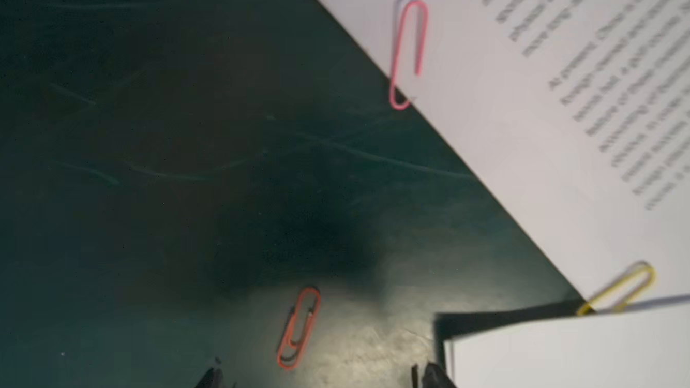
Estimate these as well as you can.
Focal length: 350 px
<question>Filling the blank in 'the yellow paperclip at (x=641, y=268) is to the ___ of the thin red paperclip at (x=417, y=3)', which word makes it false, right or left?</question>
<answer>left</answer>
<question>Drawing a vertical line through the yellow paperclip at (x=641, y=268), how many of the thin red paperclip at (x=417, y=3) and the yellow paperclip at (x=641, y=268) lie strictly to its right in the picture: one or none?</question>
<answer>none</answer>
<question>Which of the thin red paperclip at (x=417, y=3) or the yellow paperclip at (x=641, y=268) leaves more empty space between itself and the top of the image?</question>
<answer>the yellow paperclip</answer>
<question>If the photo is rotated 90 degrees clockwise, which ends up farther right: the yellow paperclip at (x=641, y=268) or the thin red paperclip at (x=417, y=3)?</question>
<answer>the thin red paperclip</answer>
